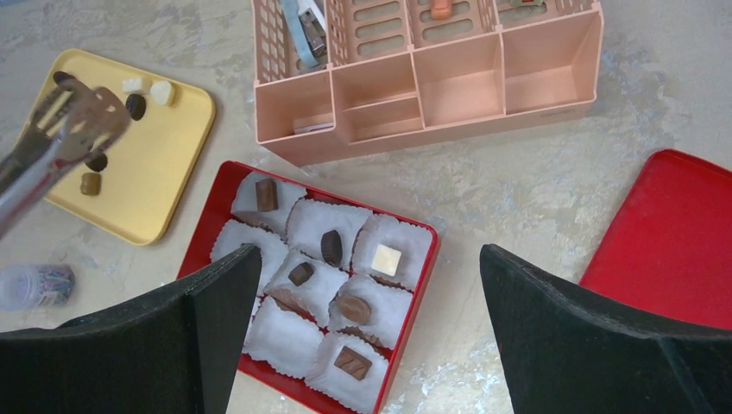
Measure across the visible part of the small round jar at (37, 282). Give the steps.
Real size ≈ 5.5 cm
Opposite edges: (37, 264), (37, 307)
Size in the image = 307 - 264 = 43 px
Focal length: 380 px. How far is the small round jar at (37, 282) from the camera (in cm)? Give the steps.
Distance = focal length × real size / size in the image = 380 × 5.5 / 43 = 48.6 cm
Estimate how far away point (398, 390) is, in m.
0.388
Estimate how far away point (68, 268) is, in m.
0.511
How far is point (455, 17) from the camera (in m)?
0.433
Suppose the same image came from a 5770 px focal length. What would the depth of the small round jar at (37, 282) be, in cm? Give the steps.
Distance = focal length × real size / size in the image = 5770 × 5.5 / 43 = 738.0 cm
